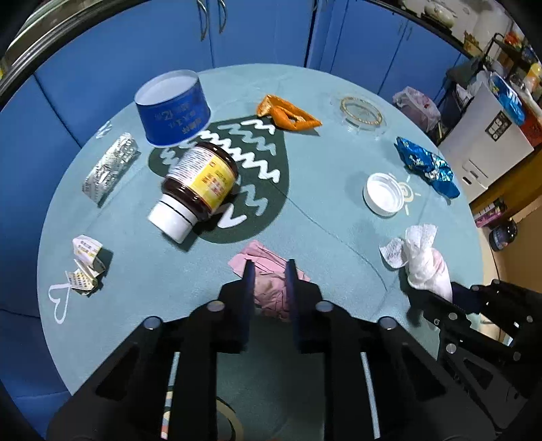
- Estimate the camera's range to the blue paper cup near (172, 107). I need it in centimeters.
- 15.7 centimeters
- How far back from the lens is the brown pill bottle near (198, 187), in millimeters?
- 126 millimeters
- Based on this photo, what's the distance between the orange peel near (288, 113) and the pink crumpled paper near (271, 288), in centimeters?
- 17.8 centimeters
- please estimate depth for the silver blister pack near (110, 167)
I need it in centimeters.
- 15.3 centimeters
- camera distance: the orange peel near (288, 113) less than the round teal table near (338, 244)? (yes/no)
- no
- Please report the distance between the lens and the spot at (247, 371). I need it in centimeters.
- 11.2 centimeters
